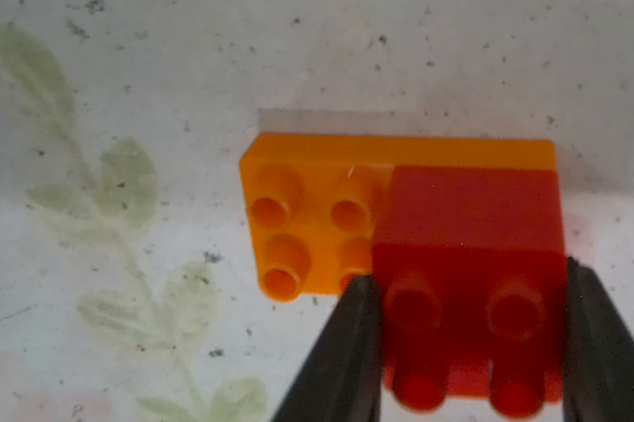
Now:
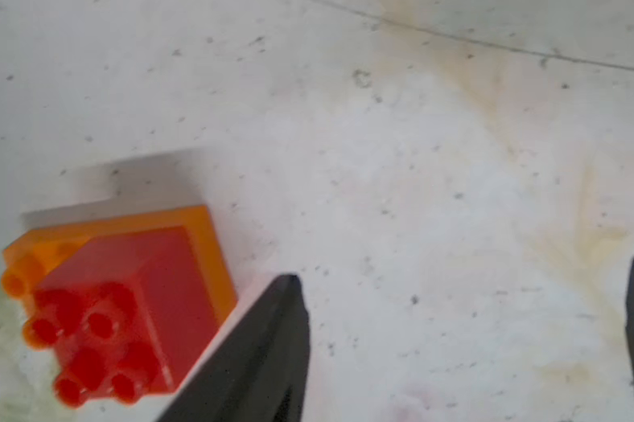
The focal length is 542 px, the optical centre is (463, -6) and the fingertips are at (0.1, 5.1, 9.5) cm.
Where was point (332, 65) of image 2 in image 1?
out of view
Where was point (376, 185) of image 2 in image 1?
out of view
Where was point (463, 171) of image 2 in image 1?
out of view
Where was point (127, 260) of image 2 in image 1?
[471, 217]
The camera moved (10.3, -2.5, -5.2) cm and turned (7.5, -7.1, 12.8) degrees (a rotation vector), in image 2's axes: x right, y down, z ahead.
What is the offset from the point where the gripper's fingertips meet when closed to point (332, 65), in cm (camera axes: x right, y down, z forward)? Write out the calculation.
Same point in image 1: out of view, so can't triangulate
Depth by eye ≈ 14.1 cm
Right of the camera = (x - centre x) · depth / focal length = (332 - 463) · 14.1 / 542 = -3.4 cm
Down from the camera = (y - centre y) · depth / focal length = (65 - (-6)) · 14.1 / 542 = 1.8 cm
Offset = (right, down, depth) - fingertips = (-3.4, 1.8, 14.1) - (0.1, 5.1, 9.5) = (-3.5, -3.3, 4.6) cm
Would closing now pinch that exact spot? no
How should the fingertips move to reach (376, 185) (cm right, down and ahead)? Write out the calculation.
Same point in image 1: out of view, so can't triangulate
Depth by eye ≈ 14.7 cm
Right of the camera ≈ -2.4 cm
Down from the camera ≈ 4.8 cm
Offset = (right, down, depth) - fingertips = (-2.4, 4.8, 14.7) - (0.1, 5.1, 9.5) = (-2.5, -0.3, 5.2) cm
Would closing now pinch that exact spot? no
